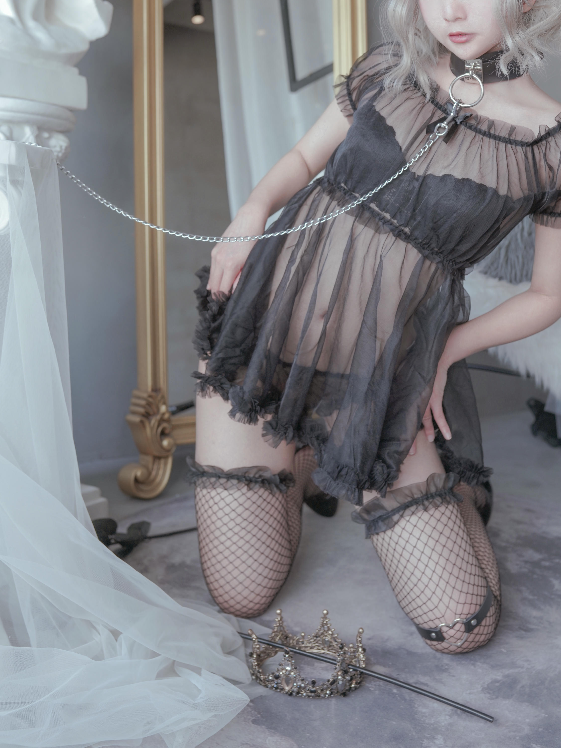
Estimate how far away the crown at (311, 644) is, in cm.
129.8
